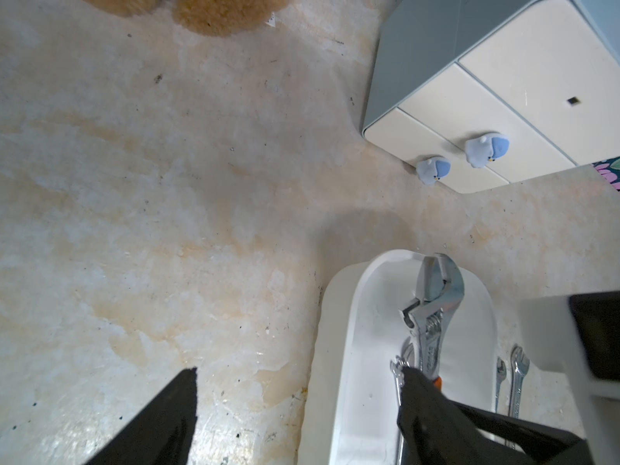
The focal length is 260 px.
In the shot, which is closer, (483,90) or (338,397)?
(338,397)

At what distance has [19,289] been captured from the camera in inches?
5.98

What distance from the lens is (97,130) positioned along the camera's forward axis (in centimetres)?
17.7

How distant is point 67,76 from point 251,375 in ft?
0.78

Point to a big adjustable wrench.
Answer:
(433, 305)

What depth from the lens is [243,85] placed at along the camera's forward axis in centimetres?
22.5

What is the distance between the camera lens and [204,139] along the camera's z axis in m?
0.21

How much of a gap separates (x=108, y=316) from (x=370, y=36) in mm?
353

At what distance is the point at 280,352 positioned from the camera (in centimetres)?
21.6

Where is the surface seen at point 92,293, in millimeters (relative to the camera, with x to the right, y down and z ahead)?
(-143, 37, 167)

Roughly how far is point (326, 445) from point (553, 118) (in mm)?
273

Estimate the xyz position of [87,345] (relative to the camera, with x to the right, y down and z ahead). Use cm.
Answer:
(-14.3, 6.8, 16.3)

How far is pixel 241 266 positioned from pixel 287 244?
0.04 m

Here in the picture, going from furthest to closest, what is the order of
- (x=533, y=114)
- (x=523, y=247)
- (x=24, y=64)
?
1. (x=523, y=247)
2. (x=533, y=114)
3. (x=24, y=64)

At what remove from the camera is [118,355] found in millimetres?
169

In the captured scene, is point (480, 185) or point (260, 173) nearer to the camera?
point (260, 173)

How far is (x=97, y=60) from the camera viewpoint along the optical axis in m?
0.18

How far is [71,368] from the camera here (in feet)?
0.52
